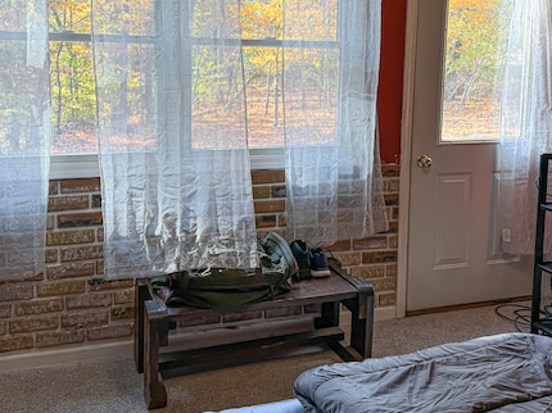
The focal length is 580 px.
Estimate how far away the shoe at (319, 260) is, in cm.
278.9
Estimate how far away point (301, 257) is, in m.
2.771
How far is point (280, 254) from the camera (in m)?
2.691
